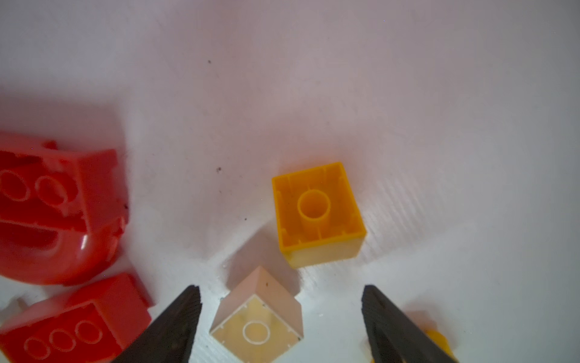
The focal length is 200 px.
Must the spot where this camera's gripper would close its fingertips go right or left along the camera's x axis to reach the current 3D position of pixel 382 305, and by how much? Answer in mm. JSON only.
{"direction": "right", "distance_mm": 41}

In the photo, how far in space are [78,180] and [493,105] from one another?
0.570ft

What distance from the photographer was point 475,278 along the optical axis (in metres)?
0.107

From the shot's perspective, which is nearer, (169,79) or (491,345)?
(169,79)

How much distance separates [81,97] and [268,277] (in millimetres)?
119

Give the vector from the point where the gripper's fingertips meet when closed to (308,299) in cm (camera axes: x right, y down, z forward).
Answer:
(1.8, 1.2, 1.9)

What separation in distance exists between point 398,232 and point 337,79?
0.248ft

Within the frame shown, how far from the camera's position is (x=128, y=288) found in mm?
110

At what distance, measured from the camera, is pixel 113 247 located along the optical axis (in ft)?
0.342

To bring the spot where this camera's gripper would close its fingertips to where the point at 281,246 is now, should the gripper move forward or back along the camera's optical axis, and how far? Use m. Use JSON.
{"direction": "back", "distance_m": 0.019}

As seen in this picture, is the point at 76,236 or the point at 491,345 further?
the point at 491,345

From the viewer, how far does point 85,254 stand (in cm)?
10.0

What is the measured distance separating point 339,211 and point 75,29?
135 mm

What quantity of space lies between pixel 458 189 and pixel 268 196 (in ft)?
0.299

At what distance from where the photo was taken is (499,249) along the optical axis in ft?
0.336

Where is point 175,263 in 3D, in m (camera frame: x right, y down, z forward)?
(-0.057, 0.043, 0.113)

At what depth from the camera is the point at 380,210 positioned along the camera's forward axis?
0.100 m

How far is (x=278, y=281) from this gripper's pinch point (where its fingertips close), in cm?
1.7

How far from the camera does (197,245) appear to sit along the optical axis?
0.359 feet

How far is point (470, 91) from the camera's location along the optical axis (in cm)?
8.7

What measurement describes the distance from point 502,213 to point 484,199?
0.47 inches

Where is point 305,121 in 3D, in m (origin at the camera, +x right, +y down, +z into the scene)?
(0.012, -0.025, 0.092)

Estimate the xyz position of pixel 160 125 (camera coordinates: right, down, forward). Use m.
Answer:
(-0.055, -0.024, 0.096)

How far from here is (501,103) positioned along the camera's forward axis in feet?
0.287
